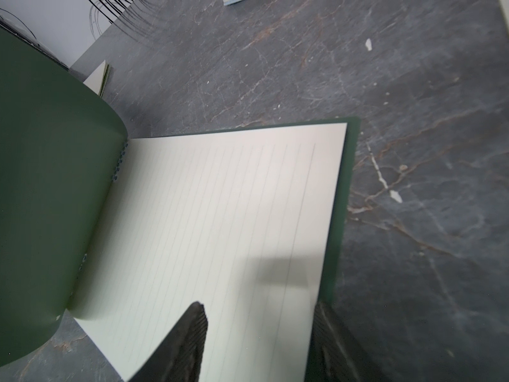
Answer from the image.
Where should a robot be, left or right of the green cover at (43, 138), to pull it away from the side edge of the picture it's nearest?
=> right
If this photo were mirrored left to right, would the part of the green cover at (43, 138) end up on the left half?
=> no
